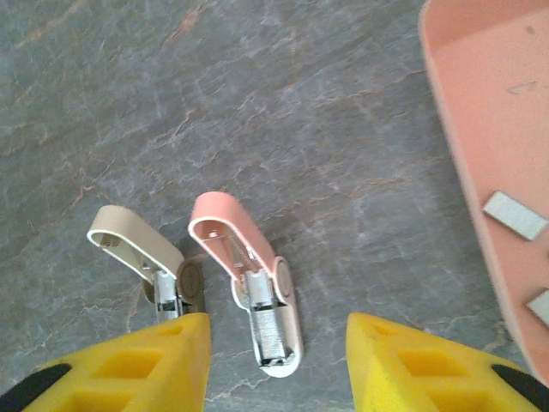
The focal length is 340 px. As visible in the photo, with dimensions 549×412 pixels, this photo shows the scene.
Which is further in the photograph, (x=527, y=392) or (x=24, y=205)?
(x=24, y=205)

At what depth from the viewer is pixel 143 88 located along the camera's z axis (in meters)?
0.253

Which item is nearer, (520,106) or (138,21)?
(520,106)

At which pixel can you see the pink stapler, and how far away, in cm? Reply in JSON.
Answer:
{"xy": [257, 292], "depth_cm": 18.5}

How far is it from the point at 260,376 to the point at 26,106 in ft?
0.985

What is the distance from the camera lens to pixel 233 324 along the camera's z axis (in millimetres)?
208

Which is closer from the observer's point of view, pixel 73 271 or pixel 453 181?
pixel 453 181

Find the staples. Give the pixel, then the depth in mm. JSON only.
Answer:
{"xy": [515, 215], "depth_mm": 161}

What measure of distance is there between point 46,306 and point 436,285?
0.279 metres

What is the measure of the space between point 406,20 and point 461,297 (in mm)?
159

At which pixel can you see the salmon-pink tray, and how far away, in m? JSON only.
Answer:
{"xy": [480, 104], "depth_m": 0.176}

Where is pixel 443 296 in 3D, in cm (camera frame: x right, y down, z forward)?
(8.6, 4.8, 17.3)

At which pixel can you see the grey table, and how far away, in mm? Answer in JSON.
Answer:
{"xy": [283, 104], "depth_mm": 215}

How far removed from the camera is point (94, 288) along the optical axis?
24.6 cm

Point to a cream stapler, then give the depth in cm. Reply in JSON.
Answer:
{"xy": [141, 253], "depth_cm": 18.8}

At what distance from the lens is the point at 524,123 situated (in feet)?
0.552

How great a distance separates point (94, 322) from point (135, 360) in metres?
0.207

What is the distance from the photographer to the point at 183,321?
0.084 metres

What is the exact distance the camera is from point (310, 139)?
0.676 ft

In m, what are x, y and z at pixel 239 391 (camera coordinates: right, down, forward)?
(-0.023, 0.114, 0.201)

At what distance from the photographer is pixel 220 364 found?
20.7 cm

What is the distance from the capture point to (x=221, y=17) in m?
0.238
